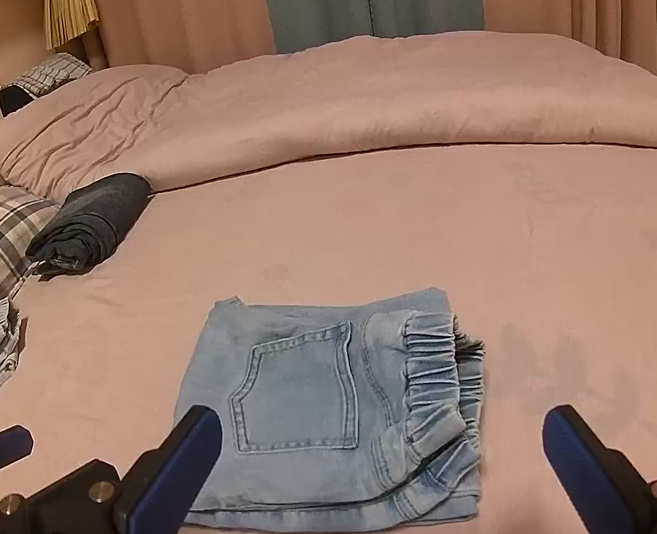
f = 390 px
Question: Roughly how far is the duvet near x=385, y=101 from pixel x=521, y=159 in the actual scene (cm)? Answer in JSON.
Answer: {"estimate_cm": 23.9}

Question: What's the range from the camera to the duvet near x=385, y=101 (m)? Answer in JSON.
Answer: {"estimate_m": 0.599}

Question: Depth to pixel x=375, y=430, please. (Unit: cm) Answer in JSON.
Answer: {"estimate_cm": 23.9}

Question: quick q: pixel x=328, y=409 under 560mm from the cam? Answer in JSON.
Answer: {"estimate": true}

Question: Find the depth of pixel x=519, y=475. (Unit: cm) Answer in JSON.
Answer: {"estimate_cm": 20.2}

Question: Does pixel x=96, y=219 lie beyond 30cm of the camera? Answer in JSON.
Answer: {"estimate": true}

